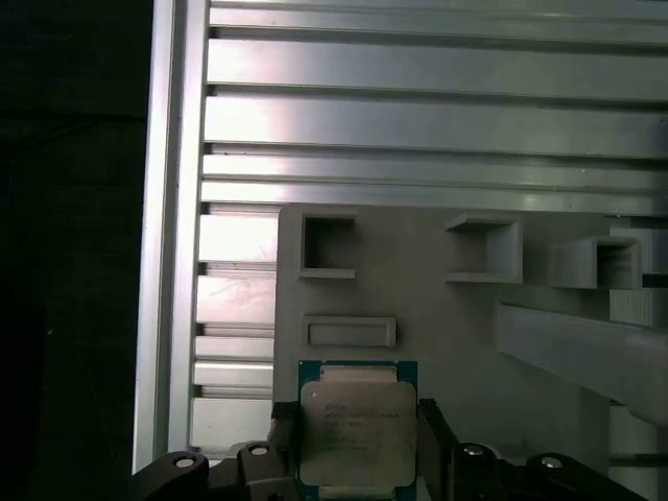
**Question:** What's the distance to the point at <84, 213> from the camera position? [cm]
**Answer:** 110.9 centimeters

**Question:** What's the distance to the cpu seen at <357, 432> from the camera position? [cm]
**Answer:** 14.9 centimeters

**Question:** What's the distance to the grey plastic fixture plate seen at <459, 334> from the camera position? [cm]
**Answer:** 26.6 centimeters

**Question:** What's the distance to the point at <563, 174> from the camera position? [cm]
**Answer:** 27.9 centimeters

